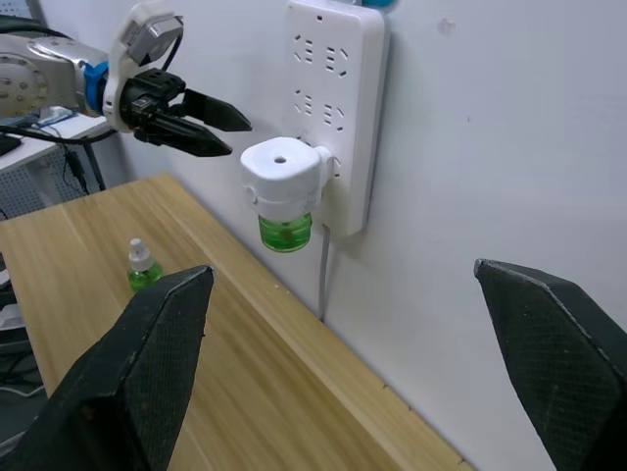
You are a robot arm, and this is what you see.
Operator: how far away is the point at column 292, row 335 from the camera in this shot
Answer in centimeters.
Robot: 46.8cm
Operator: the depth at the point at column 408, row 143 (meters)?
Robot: 0.291m
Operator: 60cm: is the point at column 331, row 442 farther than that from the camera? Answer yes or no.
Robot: no
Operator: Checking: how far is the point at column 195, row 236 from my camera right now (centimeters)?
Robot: 60.2cm
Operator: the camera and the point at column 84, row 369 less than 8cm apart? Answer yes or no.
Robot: yes
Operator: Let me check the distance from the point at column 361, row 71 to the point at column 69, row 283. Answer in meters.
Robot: 0.481m
